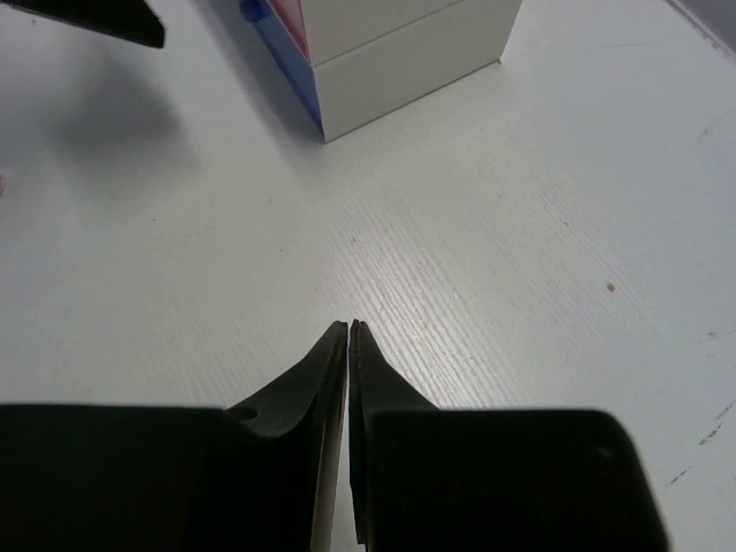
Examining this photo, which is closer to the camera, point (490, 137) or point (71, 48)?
point (490, 137)

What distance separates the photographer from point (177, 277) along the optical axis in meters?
0.32

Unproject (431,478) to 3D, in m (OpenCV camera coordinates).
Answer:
(0.004, 0.014, 0.031)

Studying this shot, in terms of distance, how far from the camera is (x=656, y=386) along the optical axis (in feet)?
0.98

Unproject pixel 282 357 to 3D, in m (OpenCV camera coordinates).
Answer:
(-0.058, 0.050, 0.306)

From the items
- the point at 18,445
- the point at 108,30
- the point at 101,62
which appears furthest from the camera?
the point at 101,62

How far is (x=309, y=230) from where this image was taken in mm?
334

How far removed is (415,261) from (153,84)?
0.876ft

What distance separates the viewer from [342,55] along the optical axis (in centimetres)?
28.3

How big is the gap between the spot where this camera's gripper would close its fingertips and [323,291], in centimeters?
17.3

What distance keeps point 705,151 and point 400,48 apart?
25.7 cm

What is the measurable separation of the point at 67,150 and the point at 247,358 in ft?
0.75

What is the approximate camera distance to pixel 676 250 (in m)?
0.33

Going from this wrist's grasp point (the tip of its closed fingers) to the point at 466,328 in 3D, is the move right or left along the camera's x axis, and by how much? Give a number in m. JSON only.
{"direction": "right", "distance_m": 0.074}

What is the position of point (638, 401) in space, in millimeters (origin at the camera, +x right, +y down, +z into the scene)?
(180, 79, 297)

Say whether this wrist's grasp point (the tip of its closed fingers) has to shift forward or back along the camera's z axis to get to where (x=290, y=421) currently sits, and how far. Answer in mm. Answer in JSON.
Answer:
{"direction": "back", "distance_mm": 78}

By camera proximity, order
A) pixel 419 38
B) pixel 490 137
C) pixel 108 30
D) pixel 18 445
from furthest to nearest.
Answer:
pixel 490 137, pixel 419 38, pixel 108 30, pixel 18 445

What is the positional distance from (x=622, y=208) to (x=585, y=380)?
0.445ft

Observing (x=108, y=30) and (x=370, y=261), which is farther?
(x=370, y=261)

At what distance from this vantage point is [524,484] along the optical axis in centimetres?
3.1

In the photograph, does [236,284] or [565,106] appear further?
[565,106]

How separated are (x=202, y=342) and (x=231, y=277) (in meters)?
0.05

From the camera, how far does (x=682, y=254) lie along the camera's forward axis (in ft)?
1.07

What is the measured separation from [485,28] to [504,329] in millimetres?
223

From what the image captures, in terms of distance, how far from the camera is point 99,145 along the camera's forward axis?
0.36m

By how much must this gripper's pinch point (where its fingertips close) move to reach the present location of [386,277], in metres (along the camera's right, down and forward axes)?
(0.020, -0.020, 0.173)

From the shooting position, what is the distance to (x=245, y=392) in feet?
0.98
